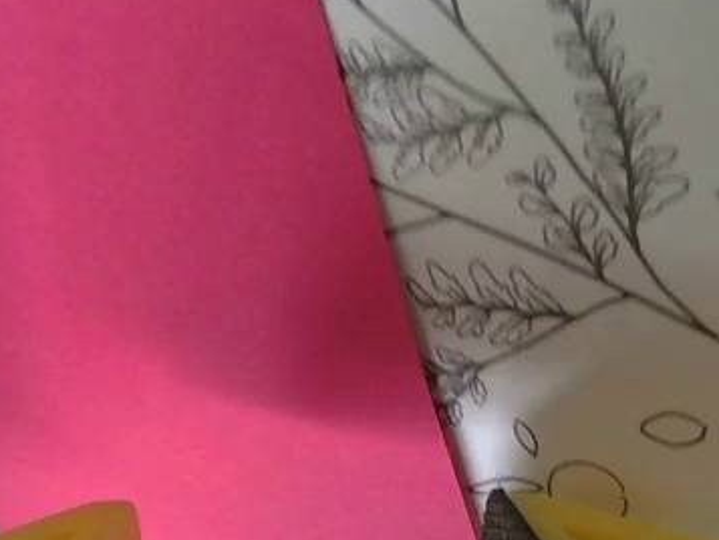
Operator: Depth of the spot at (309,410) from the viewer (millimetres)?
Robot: 107 millimetres
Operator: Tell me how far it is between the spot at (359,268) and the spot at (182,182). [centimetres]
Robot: 2.6 centimetres
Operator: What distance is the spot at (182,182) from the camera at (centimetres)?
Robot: 10.1 centimetres
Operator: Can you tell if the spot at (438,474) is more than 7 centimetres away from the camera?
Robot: Yep
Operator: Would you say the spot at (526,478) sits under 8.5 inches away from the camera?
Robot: Yep
